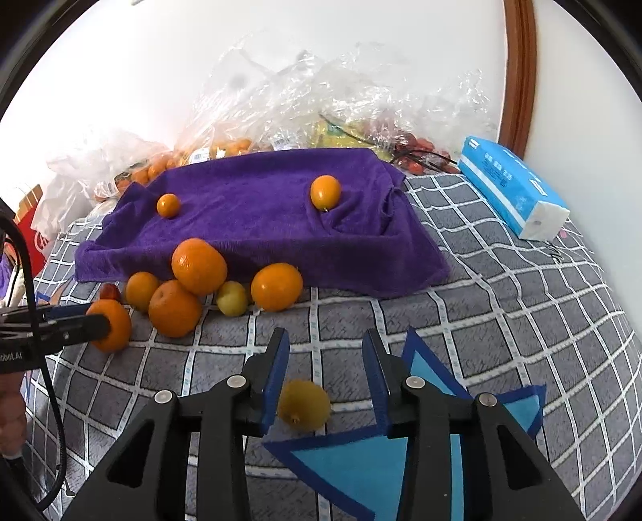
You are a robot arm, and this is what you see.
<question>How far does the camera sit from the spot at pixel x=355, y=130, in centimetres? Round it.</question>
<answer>33 cm</answer>
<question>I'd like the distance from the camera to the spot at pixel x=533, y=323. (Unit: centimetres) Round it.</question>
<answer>14 cm</answer>
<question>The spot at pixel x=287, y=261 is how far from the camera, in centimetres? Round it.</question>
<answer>17 cm</answer>
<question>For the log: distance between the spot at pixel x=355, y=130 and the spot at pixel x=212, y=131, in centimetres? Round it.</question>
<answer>25 cm</answer>
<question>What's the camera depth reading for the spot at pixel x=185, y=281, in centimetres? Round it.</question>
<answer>14 cm</answer>
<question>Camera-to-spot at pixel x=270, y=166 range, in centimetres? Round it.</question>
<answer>31 cm</answer>
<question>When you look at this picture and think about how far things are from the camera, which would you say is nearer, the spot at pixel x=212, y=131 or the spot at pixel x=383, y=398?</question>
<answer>the spot at pixel x=383, y=398</answer>
